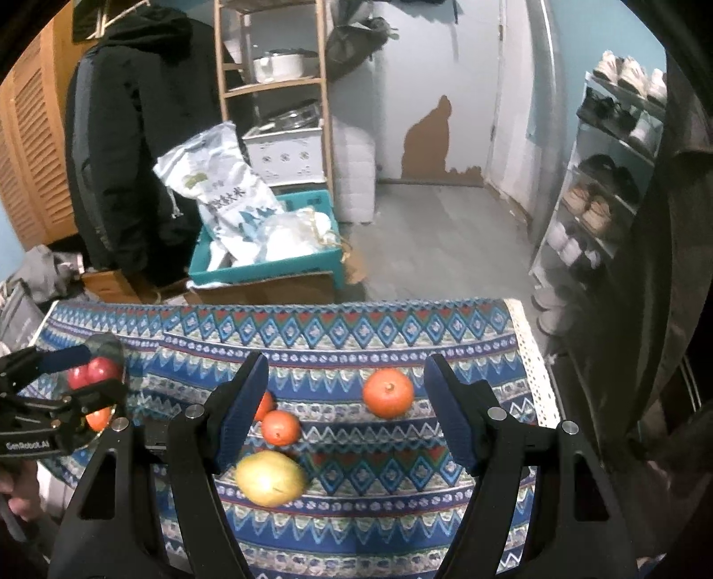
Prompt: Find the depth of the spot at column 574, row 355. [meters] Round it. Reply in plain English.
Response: Looking through the camera, the spot at column 574, row 355 is about 0.57 m away.

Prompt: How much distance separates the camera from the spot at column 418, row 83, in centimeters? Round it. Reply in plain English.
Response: From where the picture was taken, the spot at column 418, row 83 is about 114 cm away.

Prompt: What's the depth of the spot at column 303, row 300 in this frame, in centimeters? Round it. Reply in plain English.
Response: The camera is separated from the spot at column 303, row 300 by 65 cm.

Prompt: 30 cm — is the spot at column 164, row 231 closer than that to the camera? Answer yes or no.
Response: No.

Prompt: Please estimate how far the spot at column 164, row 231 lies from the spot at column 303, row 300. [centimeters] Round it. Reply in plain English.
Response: From the spot at column 164, row 231 to the spot at column 303, row 300 it is 46 cm.

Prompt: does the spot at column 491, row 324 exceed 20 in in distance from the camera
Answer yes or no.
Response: No.

